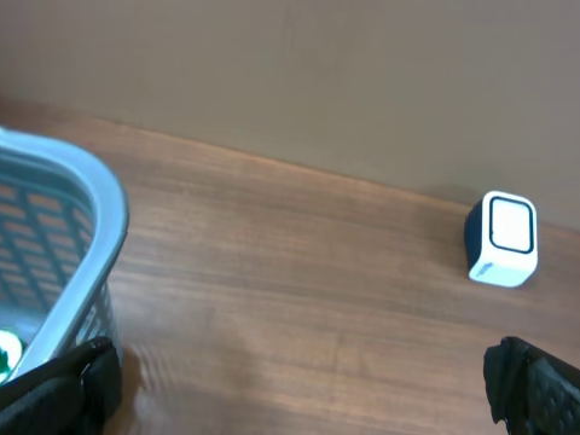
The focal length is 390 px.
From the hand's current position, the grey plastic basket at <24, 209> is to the left.
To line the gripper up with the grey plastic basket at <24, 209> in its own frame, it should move 20.6 cm left and 4.6 cm down.
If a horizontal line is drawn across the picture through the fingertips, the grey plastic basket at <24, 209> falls above it.
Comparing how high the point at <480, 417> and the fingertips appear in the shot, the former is lower.
